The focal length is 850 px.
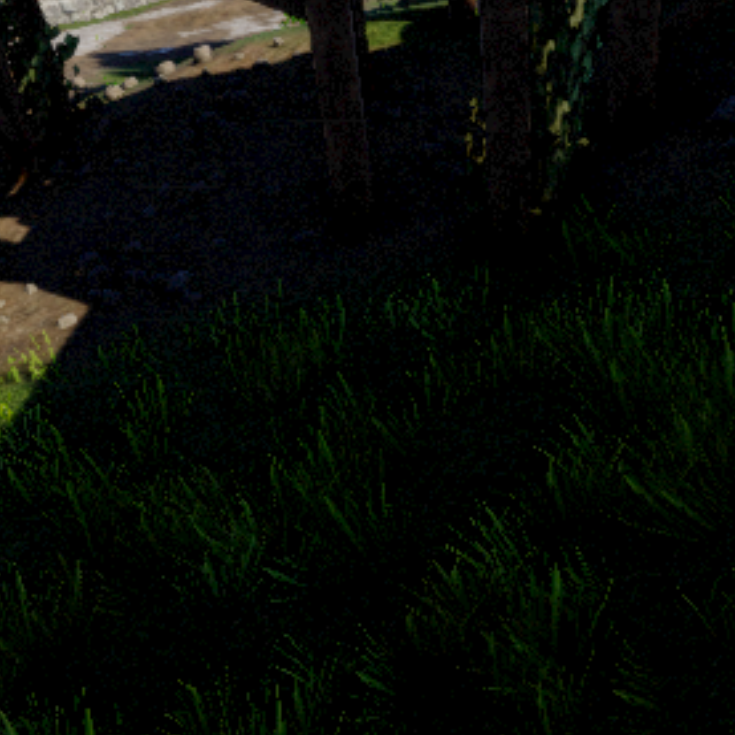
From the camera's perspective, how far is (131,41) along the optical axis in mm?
26041

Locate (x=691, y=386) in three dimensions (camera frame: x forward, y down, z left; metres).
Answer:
(5.16, 0.16, -1.73)

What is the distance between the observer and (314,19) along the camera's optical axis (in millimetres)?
8741

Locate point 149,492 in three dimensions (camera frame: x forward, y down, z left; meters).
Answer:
(5.82, 0.90, 1.56)

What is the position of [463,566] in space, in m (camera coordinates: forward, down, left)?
(4.70, 1.12, -0.50)

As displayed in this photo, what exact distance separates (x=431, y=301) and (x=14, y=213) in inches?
291

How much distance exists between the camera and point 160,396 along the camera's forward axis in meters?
6.51

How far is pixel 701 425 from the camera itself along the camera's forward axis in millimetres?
4841

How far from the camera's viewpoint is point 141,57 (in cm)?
2321

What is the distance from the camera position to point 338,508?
17.0 ft

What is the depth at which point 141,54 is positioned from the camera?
23.5m

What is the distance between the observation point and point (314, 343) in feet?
23.1

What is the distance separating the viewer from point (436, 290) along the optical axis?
740 cm
